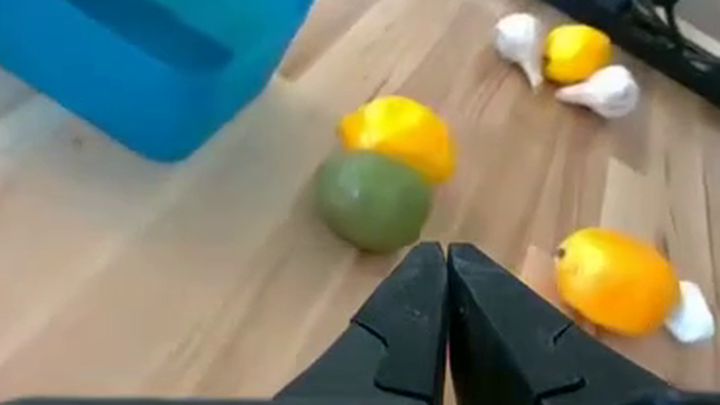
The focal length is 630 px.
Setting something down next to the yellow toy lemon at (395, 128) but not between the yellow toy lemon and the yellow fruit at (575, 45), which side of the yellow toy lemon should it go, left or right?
Left
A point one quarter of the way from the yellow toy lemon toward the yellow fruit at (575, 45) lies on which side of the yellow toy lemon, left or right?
Right
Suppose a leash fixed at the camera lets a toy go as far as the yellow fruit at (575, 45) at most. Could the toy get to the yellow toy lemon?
Yes
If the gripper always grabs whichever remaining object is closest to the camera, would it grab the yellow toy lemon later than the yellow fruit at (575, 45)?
No
